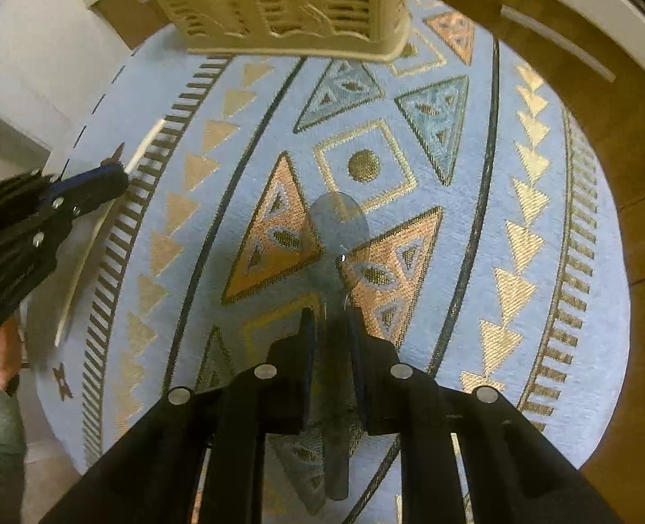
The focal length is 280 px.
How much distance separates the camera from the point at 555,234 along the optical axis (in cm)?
11.8

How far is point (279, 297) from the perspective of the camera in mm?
136

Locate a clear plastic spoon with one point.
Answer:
[338,228]

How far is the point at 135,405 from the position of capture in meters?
0.140

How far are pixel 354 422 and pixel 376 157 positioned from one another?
0.137 meters

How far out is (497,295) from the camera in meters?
0.121

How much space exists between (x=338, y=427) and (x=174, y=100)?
24.7cm

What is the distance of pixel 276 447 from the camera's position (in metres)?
0.126

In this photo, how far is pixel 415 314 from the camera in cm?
12.6

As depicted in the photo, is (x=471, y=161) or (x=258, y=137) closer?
(x=471, y=161)

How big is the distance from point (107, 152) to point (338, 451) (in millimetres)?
279

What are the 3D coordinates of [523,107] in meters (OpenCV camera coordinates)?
(0.133, -0.102, 0.129)

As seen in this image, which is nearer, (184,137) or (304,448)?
(304,448)

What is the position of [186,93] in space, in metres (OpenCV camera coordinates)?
(-0.107, -0.128, 0.169)

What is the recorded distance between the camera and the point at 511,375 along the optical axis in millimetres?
114

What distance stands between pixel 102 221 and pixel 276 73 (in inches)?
6.64

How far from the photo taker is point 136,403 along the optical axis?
5.53 inches

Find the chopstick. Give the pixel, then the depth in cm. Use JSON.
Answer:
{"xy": [141, 152], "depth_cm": 16.5}
